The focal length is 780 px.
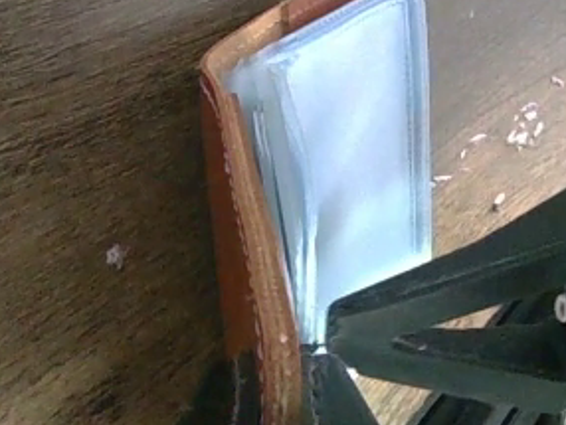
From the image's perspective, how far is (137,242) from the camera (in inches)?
5.62

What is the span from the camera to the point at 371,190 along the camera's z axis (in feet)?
0.625

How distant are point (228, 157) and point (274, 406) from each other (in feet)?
0.208

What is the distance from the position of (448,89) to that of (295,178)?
0.305 ft

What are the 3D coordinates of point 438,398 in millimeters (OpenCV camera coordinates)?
(56, 66, 288)

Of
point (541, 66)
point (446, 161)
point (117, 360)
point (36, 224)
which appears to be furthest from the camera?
point (541, 66)

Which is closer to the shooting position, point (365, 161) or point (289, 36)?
point (289, 36)

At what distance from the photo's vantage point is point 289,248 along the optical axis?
6.39 inches

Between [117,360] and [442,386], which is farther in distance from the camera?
[442,386]

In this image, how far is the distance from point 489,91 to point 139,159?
159 mm

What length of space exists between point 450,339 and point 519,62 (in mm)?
141

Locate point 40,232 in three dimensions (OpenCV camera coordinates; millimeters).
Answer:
(-39, 3, 125)

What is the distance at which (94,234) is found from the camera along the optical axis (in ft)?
0.439

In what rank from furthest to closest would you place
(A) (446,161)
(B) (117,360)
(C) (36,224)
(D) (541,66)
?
1. (D) (541,66)
2. (A) (446,161)
3. (B) (117,360)
4. (C) (36,224)

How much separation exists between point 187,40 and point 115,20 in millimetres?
18

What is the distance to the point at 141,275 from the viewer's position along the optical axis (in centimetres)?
14.5

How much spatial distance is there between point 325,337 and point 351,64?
0.199ft

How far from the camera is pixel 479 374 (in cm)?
17.5

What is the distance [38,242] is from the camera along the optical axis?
4.92 inches

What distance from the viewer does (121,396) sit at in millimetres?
149

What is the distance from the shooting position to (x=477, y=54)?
0.247 meters

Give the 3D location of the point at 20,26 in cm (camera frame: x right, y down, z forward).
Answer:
(-3.9, -2.8, 11.3)

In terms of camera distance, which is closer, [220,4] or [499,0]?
[220,4]
